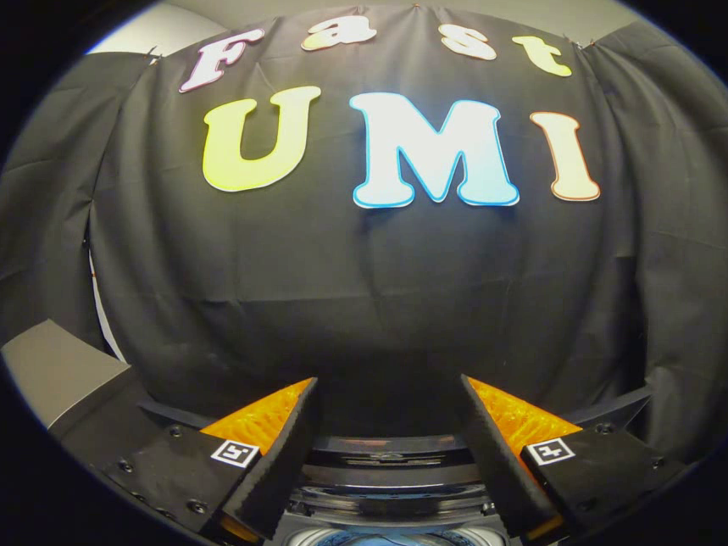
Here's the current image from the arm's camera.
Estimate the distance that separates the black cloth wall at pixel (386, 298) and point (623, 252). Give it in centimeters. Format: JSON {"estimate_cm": 67.5}
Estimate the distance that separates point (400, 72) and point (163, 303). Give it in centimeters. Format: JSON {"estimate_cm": 91.4}
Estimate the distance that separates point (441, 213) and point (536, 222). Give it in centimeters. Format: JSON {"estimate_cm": 23.2}
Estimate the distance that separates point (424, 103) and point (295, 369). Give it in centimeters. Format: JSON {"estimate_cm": 74.9}
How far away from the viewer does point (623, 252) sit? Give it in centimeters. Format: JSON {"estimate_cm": 51.1}
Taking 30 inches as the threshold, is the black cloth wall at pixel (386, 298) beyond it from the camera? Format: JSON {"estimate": false}
